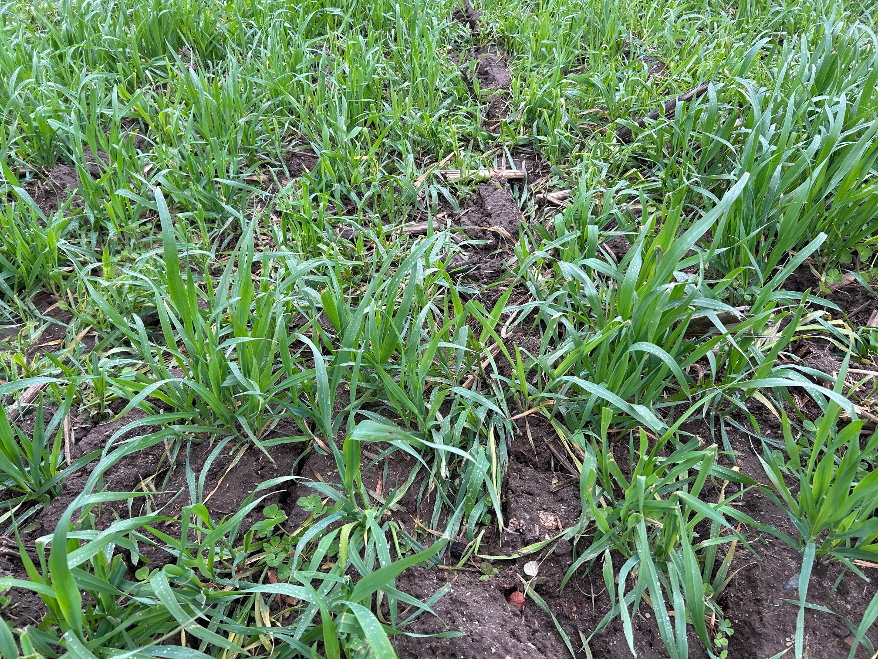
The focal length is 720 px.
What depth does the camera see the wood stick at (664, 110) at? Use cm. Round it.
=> 121 cm.
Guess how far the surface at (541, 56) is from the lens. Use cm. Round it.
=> 141 cm.
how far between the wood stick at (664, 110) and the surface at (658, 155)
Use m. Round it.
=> 0.13 m.
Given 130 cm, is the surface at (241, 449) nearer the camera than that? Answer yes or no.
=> Yes.
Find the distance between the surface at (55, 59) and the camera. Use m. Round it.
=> 1.30 m.
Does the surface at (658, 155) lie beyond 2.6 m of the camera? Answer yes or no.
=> No.
